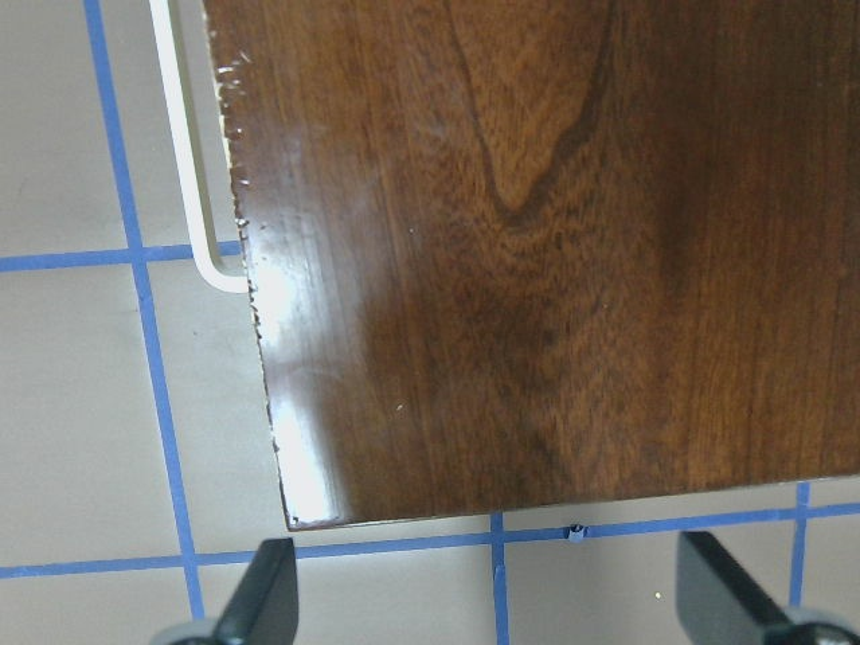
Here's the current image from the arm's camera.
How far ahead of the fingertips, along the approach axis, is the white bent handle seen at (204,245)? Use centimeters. About 14.1 cm, forward only.
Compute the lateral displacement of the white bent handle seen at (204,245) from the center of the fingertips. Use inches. Around 4.8 in to the left.
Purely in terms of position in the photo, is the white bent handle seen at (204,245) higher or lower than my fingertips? In the photo, the white bent handle seen at (204,245) appears higher than the fingertips.
